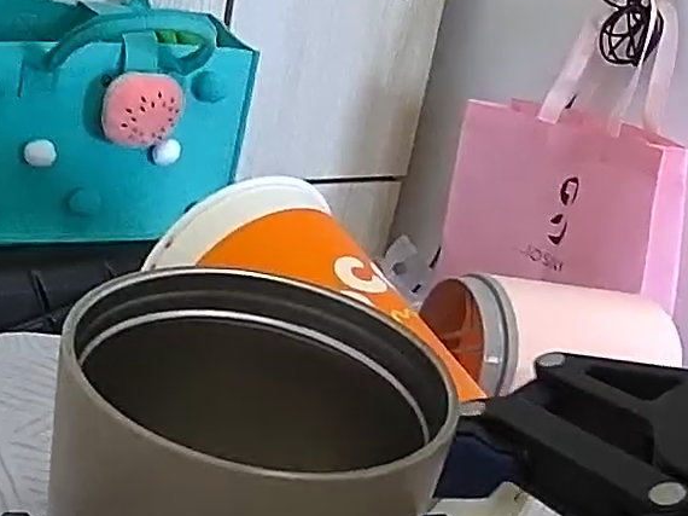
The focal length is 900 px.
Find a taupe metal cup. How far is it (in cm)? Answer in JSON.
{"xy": [231, 504], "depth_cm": 13.7}
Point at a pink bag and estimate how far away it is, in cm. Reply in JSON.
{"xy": [566, 203], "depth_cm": 93.9}
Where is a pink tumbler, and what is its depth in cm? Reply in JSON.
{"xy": [557, 325], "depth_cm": 33.6}
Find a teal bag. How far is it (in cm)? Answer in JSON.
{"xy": [82, 141], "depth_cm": 77.2}
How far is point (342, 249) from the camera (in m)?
0.299
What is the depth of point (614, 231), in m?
0.870
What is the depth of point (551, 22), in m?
1.033
